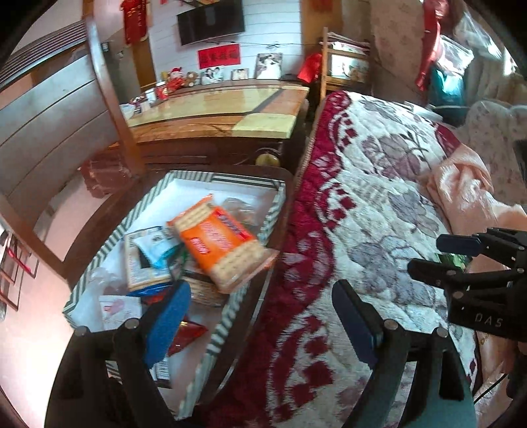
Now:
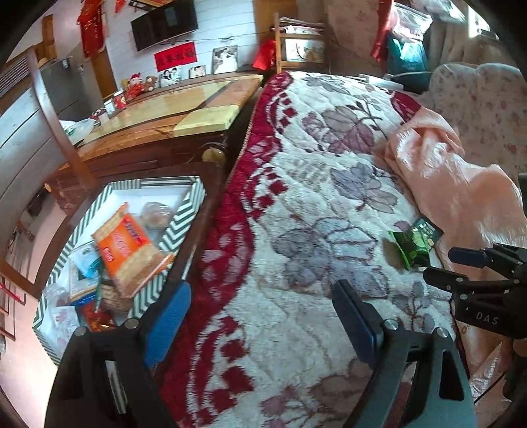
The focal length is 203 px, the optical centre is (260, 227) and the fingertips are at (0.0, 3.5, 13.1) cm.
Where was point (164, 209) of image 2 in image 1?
[248, 207]
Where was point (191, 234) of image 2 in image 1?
[275, 235]
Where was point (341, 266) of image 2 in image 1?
[404, 278]
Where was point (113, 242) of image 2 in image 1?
[205, 234]
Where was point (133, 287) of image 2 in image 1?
[236, 283]
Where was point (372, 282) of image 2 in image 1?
[425, 293]
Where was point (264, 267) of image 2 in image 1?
[346, 272]
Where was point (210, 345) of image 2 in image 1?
[293, 342]
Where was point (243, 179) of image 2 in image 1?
[313, 190]
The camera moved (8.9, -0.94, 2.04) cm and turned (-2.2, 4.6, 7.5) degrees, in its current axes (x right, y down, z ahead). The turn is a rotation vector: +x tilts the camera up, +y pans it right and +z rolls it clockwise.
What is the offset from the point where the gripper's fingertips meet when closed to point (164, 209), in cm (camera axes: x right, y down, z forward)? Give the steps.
In image 1: (248, 207)
Lens distortion: too large to triangulate
Depth by eye ≈ 25.3 cm
Right of the camera ≈ -13.1 cm
Down from the camera ≈ -2.4 cm
Offset = (right, down, depth) - fingertips = (-13.1, -2.4, 25.3) - (0.0, 3.5, 13.1) = (-13.1, -5.9, 12.2) cm
Would the fingertips close on that exact spot? no
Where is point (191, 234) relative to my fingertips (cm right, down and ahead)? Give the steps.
In image 1: (275, 235)
Lens distortion: small
Corrected for the turn = (275, 235) rotated by (2.2, -4.6, -7.5) degrees = (259, 226)
Disparity in x = 259 - 191 = 68 px
Pixels from centre = 259 - 260 = -1 px
Depth = (focal length × move right - pixels from centre × move ahead) / disparity = (203 × 8.9 - (-1) × 2.04) / 68 = (1806.7 - (-2.04)) / 68 = 1808.74 / 68 = 26.6 cm
Right of the camera ≈ -9.4 cm
Down from the camera ≈ 1.0 cm
Offset = (right, down, depth) - fingertips = (-9.4, 1.0, 26.6) - (0.0, 3.5, 13.1) = (-9.4, -2.5, 13.5) cm
Would the fingertips close on that exact spot? no
